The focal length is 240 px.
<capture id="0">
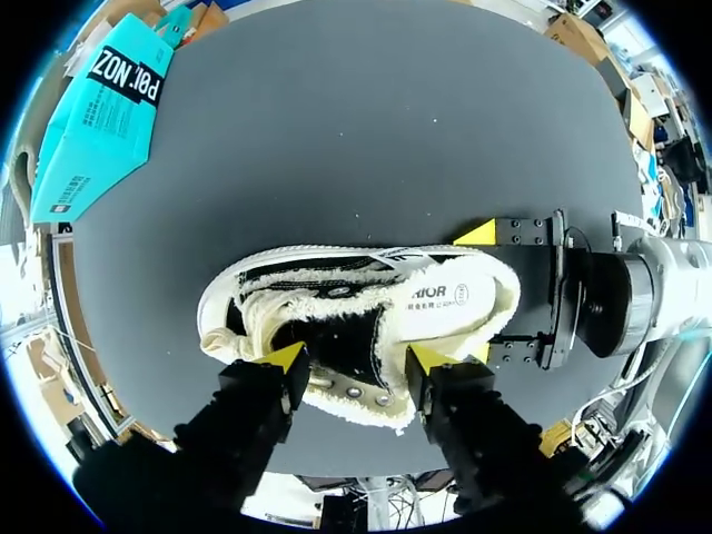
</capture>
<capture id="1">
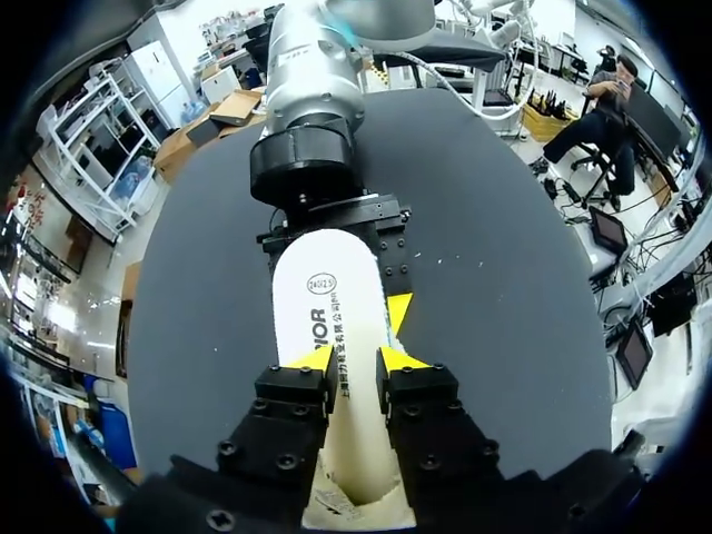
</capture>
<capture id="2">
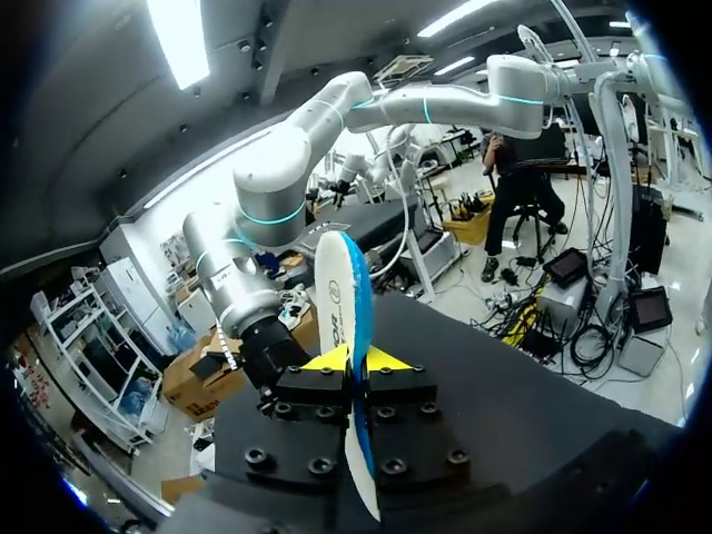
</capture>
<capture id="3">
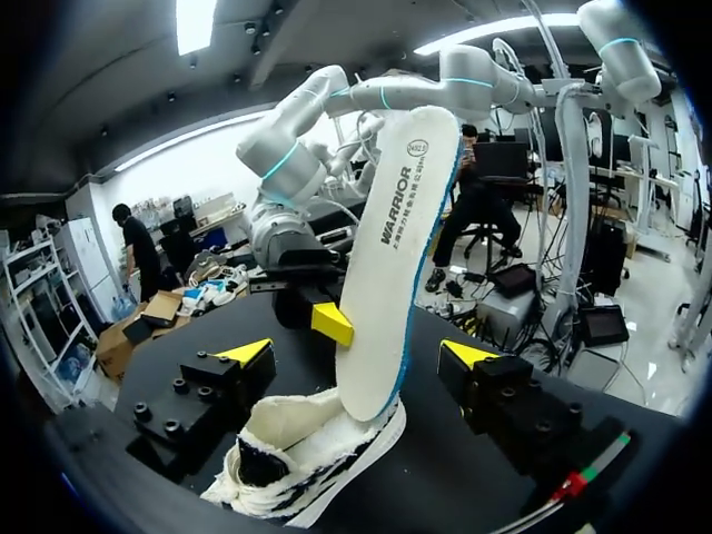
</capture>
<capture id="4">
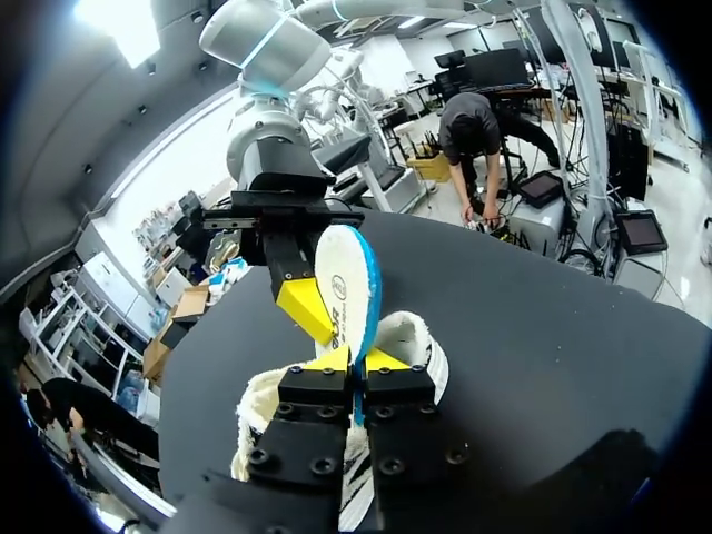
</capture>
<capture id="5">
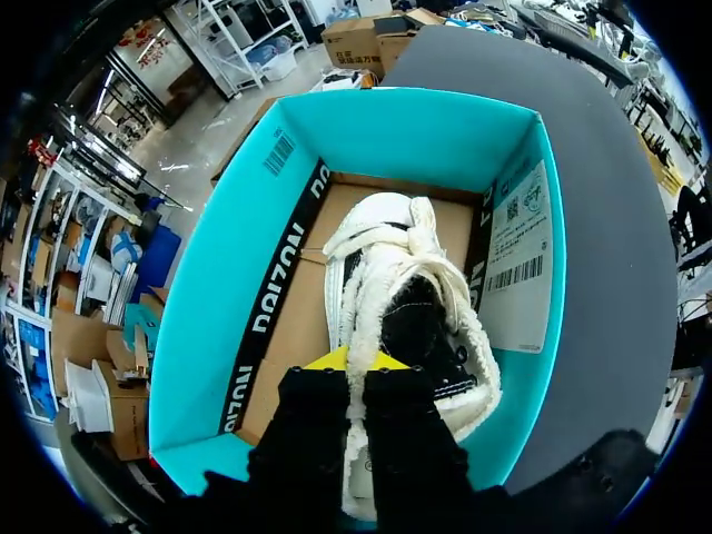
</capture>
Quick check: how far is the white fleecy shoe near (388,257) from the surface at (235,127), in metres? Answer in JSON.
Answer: {"value_m": 2.535}
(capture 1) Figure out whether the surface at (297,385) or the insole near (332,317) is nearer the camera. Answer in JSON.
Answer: {"value": "surface at (297,385)"}
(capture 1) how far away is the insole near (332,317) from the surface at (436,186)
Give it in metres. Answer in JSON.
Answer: {"value_m": 0.219}
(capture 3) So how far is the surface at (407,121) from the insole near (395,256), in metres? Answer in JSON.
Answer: {"value_m": 0.092}
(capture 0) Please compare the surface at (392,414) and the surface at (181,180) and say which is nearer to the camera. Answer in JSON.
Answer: {"value": "surface at (392,414)"}
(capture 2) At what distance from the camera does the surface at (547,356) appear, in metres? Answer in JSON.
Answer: {"value_m": 0.776}
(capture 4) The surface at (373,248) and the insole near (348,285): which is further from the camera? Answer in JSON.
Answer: {"value": "surface at (373,248)"}
